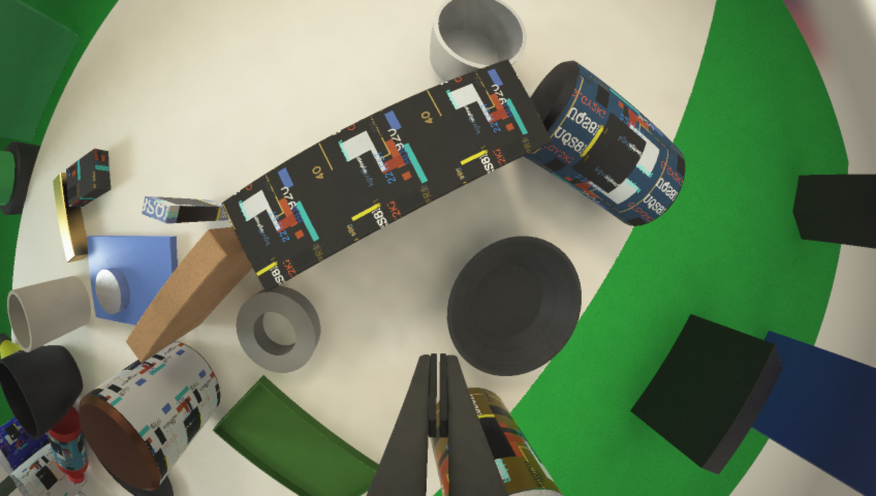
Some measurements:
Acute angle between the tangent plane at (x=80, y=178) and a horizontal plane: 0 deg
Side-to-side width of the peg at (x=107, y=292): 0.04 metres
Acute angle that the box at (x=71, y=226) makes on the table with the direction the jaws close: 70 deg
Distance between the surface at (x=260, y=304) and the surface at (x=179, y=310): 0.07 metres
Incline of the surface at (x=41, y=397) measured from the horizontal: 88 deg
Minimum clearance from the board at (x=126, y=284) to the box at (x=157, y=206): 0.04 metres
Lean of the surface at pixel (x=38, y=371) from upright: 4 deg
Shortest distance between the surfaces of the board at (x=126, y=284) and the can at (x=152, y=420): 0.01 metres
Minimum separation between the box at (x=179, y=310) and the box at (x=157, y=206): 0.02 metres
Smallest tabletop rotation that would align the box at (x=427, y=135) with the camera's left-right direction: 27 deg
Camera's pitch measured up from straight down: 10 deg
